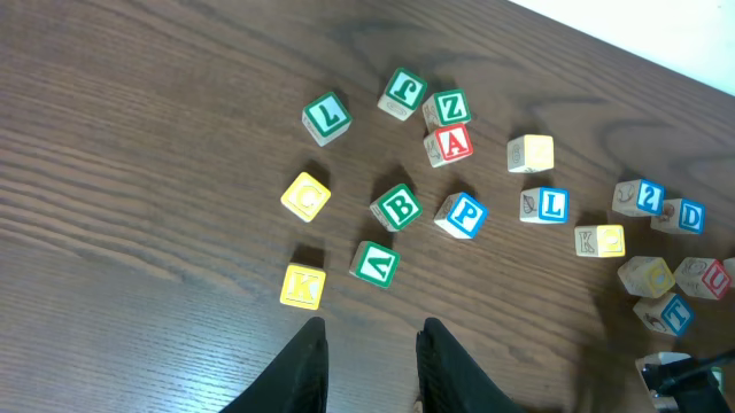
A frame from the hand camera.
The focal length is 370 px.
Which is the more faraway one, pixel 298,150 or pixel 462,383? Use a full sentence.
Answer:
Measured from the camera, the farther of pixel 298,150 and pixel 462,383 is pixel 298,150.
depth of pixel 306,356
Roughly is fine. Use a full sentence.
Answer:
Seen from the camera, pixel 306,356 lies at a depth of 0.07 metres.
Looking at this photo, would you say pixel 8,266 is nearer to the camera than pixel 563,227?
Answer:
yes
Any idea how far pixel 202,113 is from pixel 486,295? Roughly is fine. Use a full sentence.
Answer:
The direct distance between pixel 202,113 and pixel 486,295 works out to 0.30 metres.
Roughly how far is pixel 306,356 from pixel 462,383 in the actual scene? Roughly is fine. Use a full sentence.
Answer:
The vector from pixel 306,356 to pixel 462,383 has a length of 0.03 metres.
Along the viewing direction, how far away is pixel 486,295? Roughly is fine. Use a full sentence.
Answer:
From where the picture was taken, pixel 486,295 is about 0.35 metres away.
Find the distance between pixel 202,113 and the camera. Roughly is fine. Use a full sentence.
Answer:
From the lens, pixel 202,113 is about 0.31 metres away.
